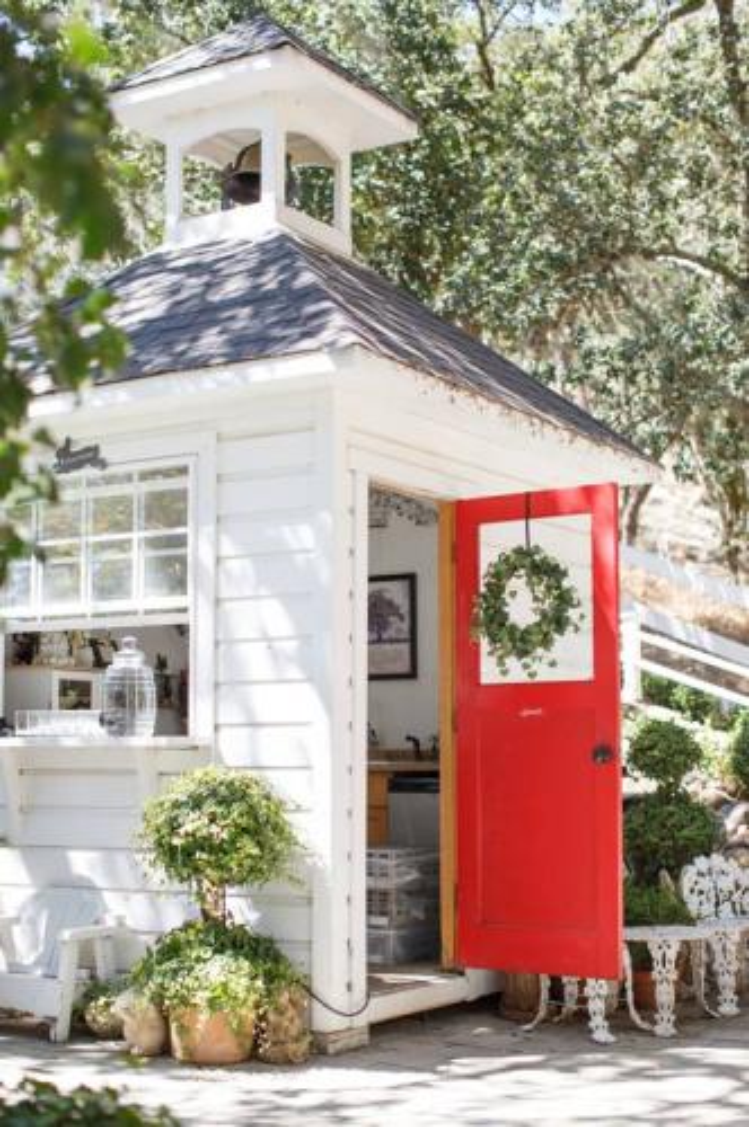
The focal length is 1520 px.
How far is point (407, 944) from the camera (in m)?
7.766
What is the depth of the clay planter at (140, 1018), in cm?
610.5
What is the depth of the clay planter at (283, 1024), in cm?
594.9
